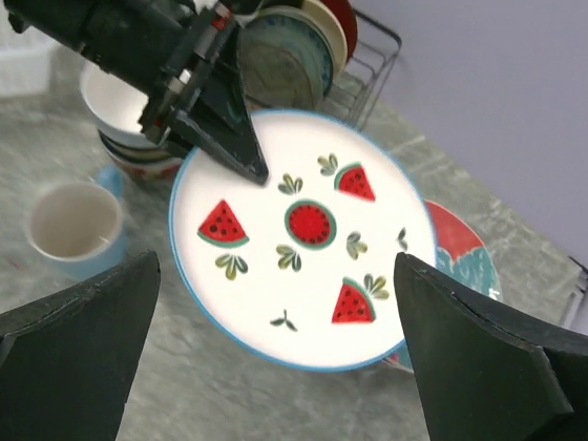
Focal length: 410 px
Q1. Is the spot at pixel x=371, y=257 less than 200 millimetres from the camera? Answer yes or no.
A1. No.

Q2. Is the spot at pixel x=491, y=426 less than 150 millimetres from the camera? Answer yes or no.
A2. Yes.

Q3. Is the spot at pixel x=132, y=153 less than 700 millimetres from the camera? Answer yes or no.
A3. Yes.

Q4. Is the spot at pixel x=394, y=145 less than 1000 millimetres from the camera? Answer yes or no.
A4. Yes.

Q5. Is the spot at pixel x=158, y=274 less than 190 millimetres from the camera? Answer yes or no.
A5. Yes.

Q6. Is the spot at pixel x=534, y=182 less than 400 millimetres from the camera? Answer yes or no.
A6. No.

